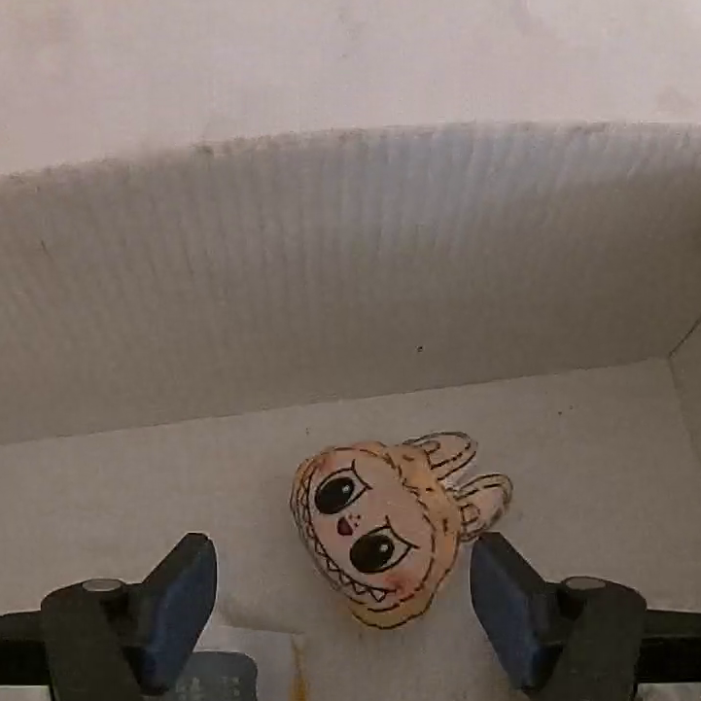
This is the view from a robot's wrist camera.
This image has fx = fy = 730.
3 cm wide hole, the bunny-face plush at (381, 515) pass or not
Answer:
No
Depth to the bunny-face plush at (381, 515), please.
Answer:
Approx. 18.1 cm
